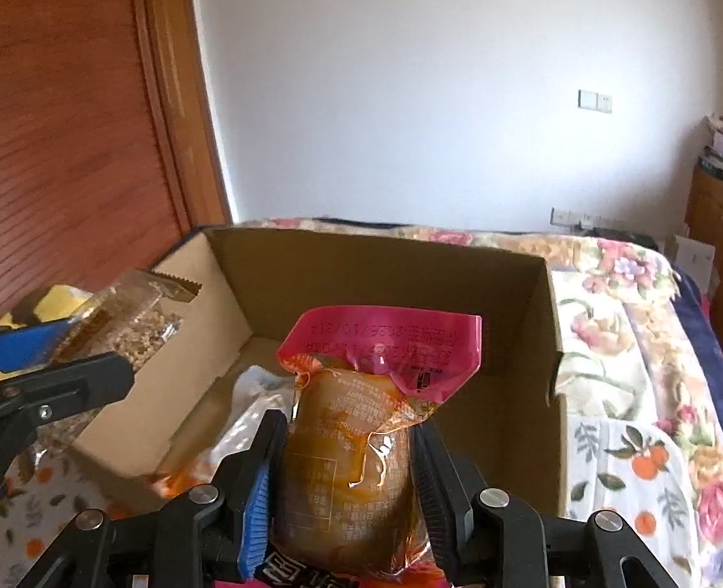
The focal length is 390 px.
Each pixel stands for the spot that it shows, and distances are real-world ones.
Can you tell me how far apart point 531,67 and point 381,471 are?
1869mm

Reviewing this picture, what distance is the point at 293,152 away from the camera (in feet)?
6.505

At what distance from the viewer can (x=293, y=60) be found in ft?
5.548

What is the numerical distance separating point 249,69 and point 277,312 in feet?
6.261

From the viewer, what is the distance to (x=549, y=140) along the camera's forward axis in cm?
157.8

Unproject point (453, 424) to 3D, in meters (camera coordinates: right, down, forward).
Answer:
(0.074, 0.103, 0.294)

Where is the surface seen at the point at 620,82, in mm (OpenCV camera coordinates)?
(1181, -981, 1298)

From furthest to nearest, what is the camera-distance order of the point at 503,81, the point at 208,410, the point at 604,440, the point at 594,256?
the point at 503,81, the point at 594,256, the point at 208,410, the point at 604,440

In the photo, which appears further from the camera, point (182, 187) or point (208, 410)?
point (182, 187)

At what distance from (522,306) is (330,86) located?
1.793 m

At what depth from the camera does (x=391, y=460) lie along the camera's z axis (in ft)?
0.290

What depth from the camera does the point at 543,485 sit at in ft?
0.465

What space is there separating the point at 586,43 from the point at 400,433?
6.328 feet

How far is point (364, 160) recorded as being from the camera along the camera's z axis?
1.907m

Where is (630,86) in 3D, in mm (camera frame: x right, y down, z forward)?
(1232, -968, 1291)

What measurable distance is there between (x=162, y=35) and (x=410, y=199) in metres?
1.401

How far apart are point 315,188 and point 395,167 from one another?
0.457 m

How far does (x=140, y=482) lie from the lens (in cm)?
13.0

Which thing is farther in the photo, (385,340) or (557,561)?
(385,340)

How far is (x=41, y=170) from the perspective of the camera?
0.614 metres

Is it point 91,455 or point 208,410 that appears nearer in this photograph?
point 91,455

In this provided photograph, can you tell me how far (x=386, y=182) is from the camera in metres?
1.942

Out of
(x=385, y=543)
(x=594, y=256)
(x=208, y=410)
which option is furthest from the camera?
(x=594, y=256)
